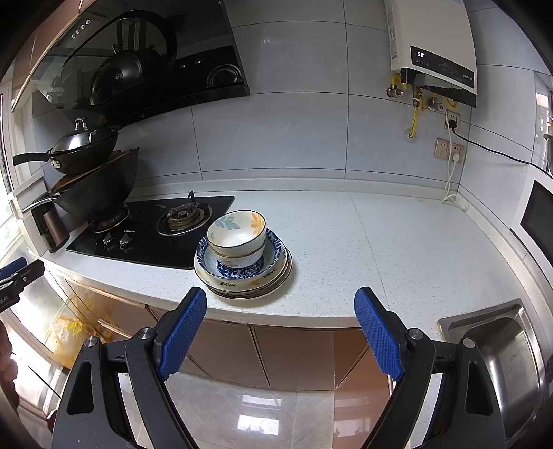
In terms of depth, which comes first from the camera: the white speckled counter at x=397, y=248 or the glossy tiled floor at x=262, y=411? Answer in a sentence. It looks like the white speckled counter is nearer.
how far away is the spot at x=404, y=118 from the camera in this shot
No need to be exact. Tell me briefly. About 62 centimetres from the camera.
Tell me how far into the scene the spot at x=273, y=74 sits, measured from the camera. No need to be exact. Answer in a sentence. Its depth is about 60 centimetres.
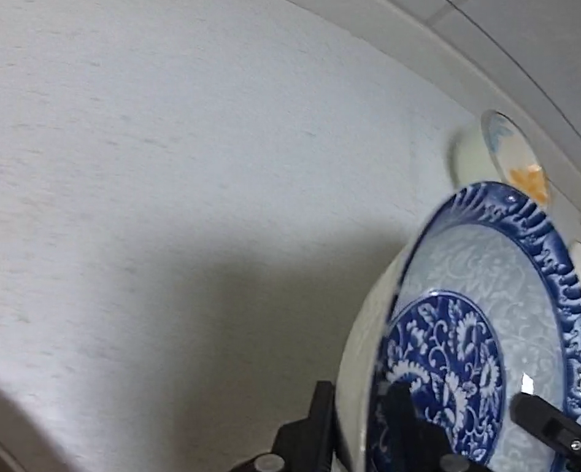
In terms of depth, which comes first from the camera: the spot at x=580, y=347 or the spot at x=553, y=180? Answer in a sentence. It looks like the spot at x=580, y=347 is nearer.
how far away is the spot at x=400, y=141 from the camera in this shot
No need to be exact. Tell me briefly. About 31 centimetres from the camera.
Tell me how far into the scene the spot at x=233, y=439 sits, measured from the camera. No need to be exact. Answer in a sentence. Its depth is about 17 centimetres.
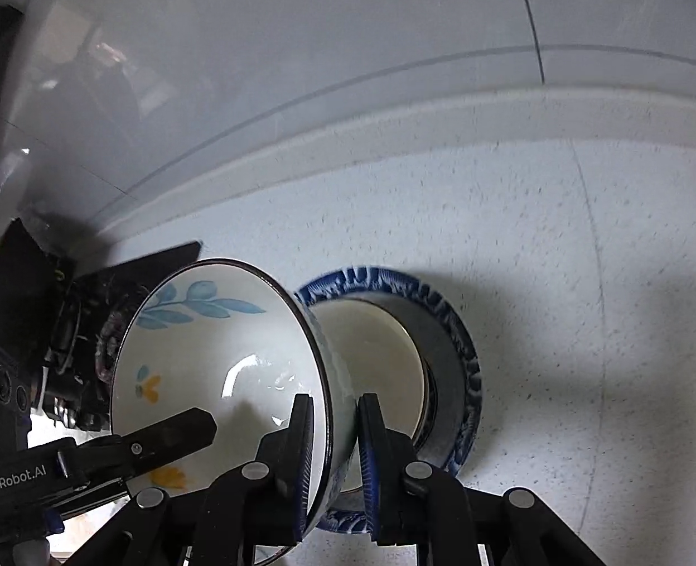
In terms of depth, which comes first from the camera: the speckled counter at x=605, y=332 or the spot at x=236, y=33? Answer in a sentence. It looks like the speckled counter at x=605, y=332 is nearer.
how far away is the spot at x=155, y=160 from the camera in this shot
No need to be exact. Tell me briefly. About 35 centimetres from the camera.
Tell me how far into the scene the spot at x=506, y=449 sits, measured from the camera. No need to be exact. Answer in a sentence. Its depth is about 17 centimetres.
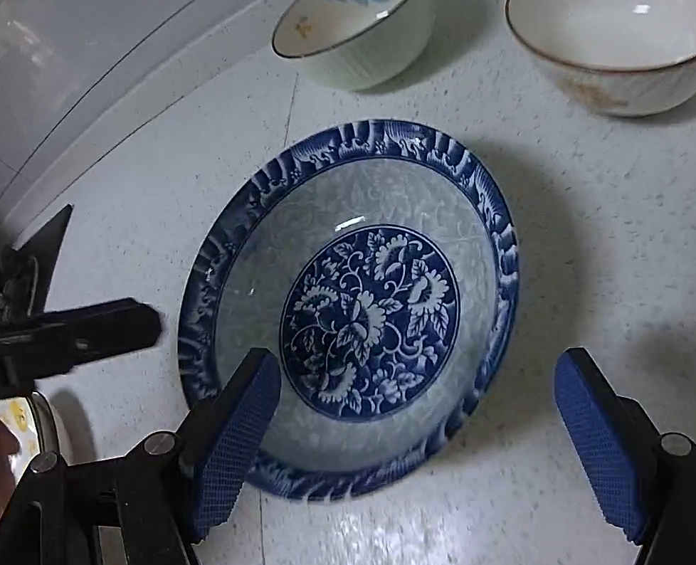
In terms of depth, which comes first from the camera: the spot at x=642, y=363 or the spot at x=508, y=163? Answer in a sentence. It looks like the spot at x=642, y=363 is nearer.
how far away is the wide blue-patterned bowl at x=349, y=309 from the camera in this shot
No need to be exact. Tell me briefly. About 21 centimetres from the camera.
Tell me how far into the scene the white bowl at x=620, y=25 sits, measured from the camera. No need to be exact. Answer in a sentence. Its depth is about 20 centimetres.
